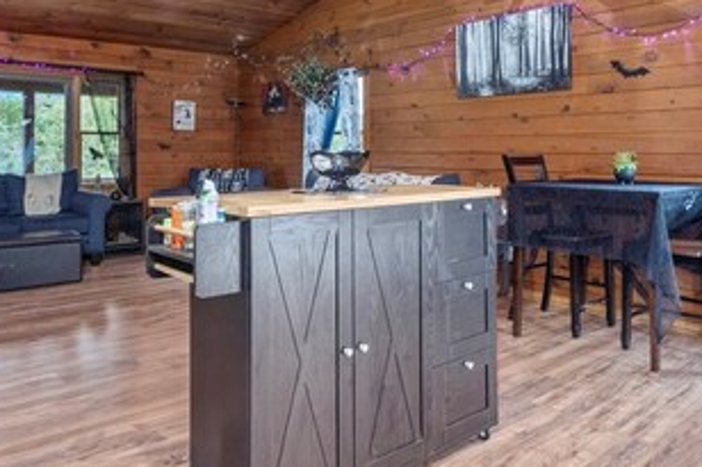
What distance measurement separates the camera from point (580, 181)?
428cm

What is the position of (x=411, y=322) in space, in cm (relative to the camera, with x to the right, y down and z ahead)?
(20, 29, 226)

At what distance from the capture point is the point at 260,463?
74.7 inches

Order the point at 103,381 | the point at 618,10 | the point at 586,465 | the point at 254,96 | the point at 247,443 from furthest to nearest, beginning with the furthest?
the point at 254,96
the point at 618,10
the point at 103,381
the point at 586,465
the point at 247,443

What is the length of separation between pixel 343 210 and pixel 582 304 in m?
2.64

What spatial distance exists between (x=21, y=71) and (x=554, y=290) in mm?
5500

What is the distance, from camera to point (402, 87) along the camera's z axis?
5782 mm

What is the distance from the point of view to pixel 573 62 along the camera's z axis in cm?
451

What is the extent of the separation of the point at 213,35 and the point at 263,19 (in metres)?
0.64

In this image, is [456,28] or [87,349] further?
[456,28]

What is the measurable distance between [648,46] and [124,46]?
17.5 feet

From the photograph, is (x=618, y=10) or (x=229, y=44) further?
(x=229, y=44)

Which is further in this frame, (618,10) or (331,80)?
(331,80)

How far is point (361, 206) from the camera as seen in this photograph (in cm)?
204

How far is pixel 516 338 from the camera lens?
3952mm

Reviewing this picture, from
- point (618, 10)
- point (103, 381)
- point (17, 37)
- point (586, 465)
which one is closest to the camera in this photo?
point (586, 465)

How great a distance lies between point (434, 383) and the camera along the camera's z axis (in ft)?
7.79

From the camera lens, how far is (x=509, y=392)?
3.11 meters

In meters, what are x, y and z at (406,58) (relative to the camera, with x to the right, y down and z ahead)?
(0.51, -1.62, 5.71)

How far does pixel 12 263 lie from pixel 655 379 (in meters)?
4.51

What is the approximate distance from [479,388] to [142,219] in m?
4.98

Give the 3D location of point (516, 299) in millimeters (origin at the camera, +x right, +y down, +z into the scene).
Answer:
(976, 369, 3916)

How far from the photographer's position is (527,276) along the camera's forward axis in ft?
16.4
